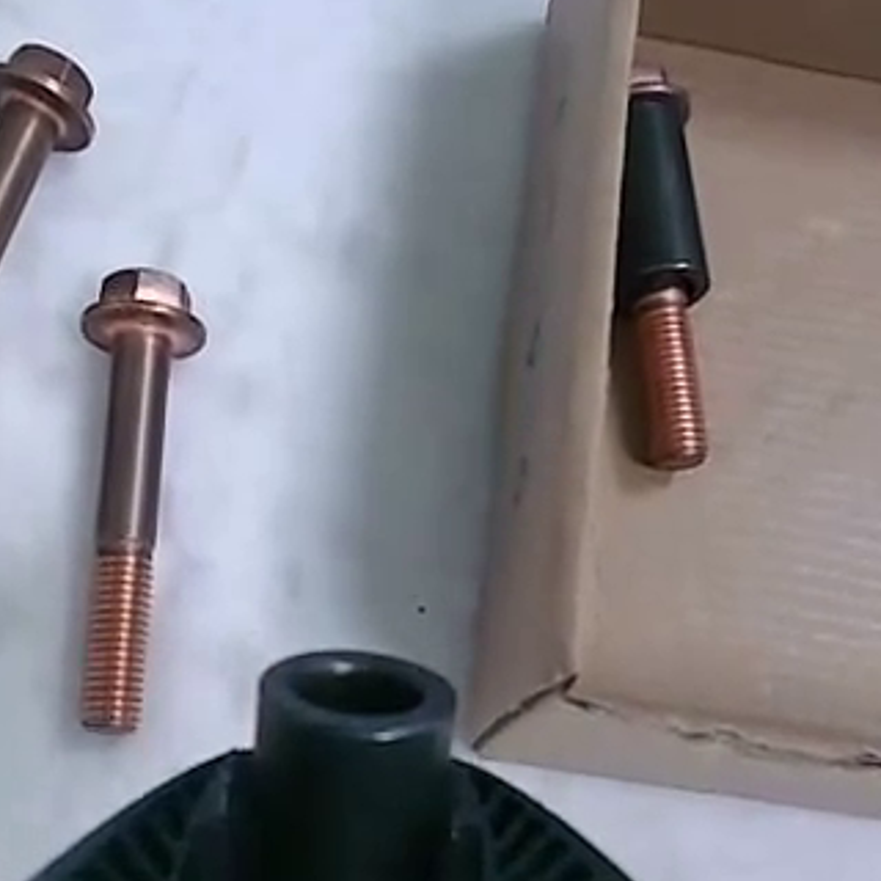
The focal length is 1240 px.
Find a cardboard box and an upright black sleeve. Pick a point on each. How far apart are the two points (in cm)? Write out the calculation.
Cardboard box: pixel (543, 356), depth ≈ 19.0 cm
Upright black sleeve: pixel (345, 879), depth ≈ 11.7 cm
Gap across the image ≈ 6.9 cm
Depth gap = 19.0 - 11.7 = 7.3 cm
Straight-line distance = sqrt(gap across the image^2 + depth gap^2) = sqrt(6.9^2 + 7.3^2) = 10.0 cm
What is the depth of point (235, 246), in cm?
22.2
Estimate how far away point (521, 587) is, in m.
0.180
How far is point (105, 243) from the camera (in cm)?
22.0
